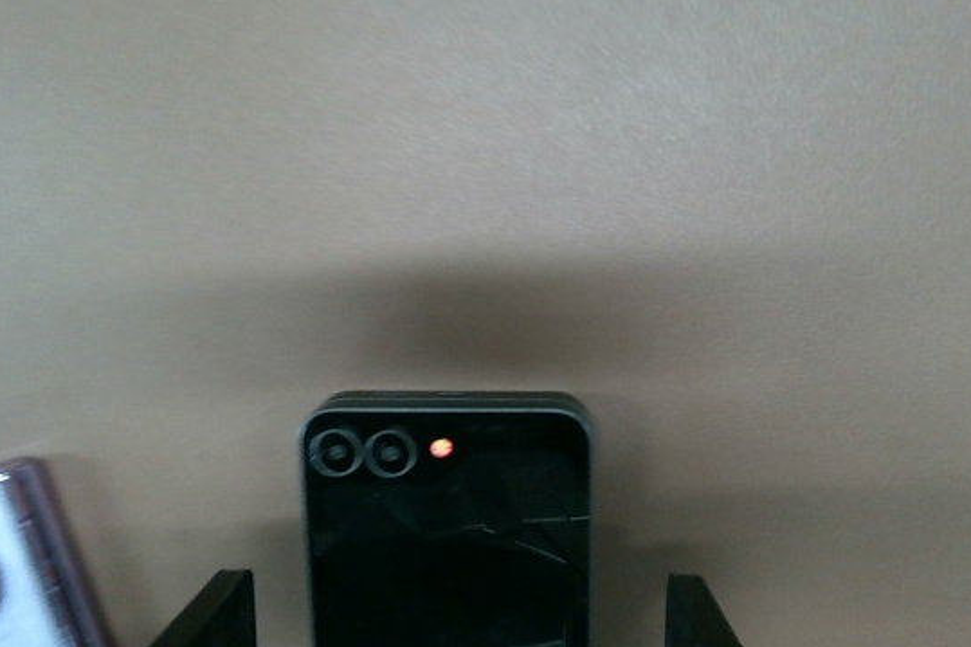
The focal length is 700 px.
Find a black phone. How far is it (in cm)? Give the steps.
Location: (451, 498)
Edges: (309, 551), (590, 553)
Size in the image = √((590 − 309)² + (553 − 551)²) = 281 px
Actual size ≈ 7.0 cm
Depth = focal length × actual size / size in the image = 700 × 7.0 / 281 = 17.4 cm
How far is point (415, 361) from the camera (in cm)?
18.0
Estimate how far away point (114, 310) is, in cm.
18.0
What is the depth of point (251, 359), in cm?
18.1
